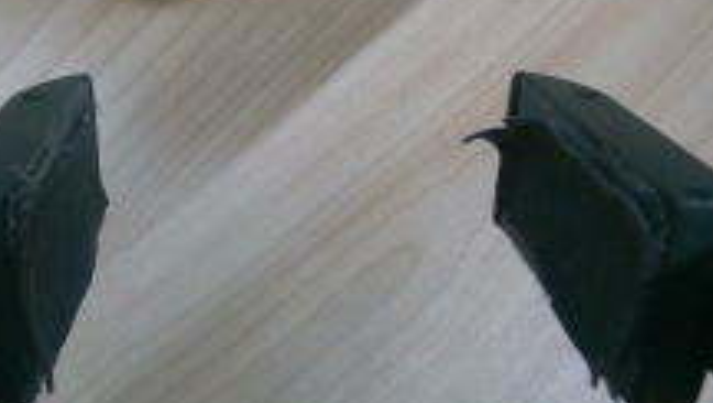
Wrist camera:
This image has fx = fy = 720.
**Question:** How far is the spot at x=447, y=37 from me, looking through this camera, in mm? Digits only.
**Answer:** 205

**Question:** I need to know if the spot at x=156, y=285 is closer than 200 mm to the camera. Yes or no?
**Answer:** Yes

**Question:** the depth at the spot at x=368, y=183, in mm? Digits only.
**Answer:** 187

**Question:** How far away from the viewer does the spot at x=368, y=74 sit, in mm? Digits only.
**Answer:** 197

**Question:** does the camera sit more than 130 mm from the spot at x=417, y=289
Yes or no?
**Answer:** Yes

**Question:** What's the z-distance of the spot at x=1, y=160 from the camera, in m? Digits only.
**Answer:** 0.073

